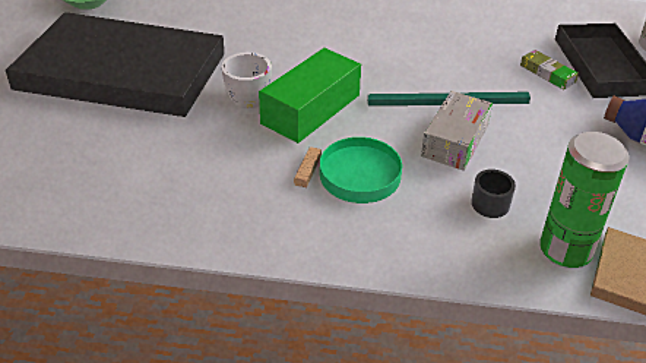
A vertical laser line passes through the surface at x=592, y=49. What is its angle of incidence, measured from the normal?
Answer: approximately 0°
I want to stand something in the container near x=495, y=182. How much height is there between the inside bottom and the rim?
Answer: approximately 2 cm
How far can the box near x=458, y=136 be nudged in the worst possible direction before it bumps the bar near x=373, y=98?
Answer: approximately 2 cm
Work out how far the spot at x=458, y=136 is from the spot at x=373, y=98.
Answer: approximately 14 cm
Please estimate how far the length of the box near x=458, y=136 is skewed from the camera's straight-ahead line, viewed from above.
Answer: approximately 26°
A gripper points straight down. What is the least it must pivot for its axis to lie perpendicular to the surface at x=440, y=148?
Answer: approximately 90°
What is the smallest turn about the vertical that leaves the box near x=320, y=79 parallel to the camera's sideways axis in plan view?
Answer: approximately 52°
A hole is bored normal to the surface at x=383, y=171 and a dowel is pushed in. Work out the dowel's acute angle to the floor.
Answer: approximately 90°
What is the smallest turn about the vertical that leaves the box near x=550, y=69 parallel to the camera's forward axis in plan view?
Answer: approximately 41°
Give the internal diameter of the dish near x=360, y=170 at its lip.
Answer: approximately 9 cm
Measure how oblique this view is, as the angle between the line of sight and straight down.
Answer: approximately 47°
